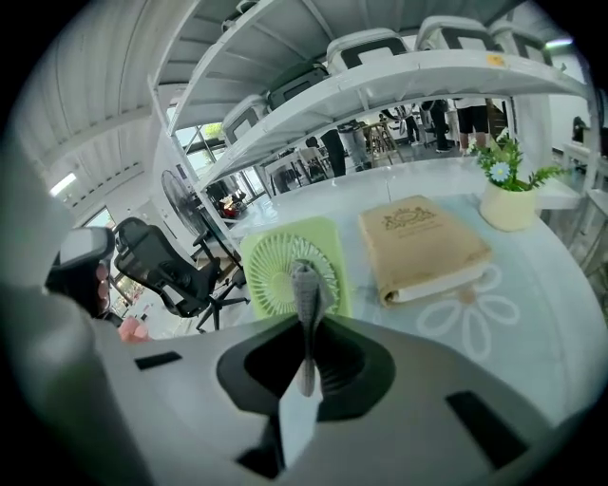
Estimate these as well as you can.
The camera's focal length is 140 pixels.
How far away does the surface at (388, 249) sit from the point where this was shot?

0.196 m.

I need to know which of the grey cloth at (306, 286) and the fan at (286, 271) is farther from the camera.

The fan.

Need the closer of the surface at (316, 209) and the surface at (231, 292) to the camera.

The surface at (316, 209).

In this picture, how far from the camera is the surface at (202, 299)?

0.863 m.

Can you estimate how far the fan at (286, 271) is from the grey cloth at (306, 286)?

0.063 m.

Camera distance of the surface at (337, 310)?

0.129 m.

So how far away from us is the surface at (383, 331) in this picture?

0.070 m.

